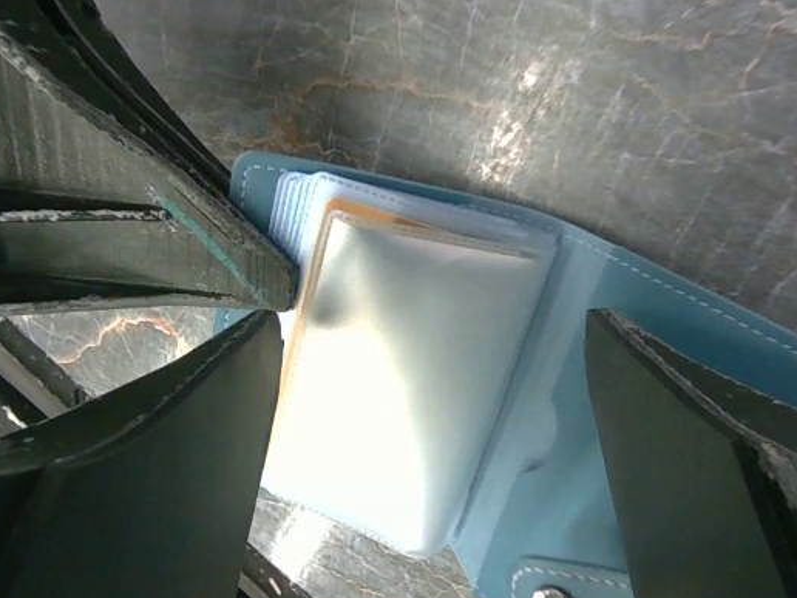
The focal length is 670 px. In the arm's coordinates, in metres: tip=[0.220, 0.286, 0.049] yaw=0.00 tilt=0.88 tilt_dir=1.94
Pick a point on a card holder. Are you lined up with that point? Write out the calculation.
Card holder: at (539, 513)
Going straight down, the gripper lands at: (453, 314)
Gap right in the image ≈ 0.019 m
Gap up in the image ≈ -0.050 m
Image right, in the arm's axes = (cos(yaw), sin(yaw)) = (cos(0.00), sin(0.00)) = (1.000, 0.000)
Image up, in the arm's axes = (-sin(yaw), cos(yaw)) = (0.000, 1.000)
Move = gap right · image right + gap up · image up = 0.019 · (1.000, 0.000) + (-0.050) · (0.000, 1.000) = (0.019, -0.050) m
Target = tip + move = (0.220, 0.286) + (0.019, -0.050) = (0.239, 0.236) m
Distance to move = √(0.019² + (-0.050)²) = 0.053 m
Lined up (within 0.02 m)? 0.053 ≥ 0.02, so no
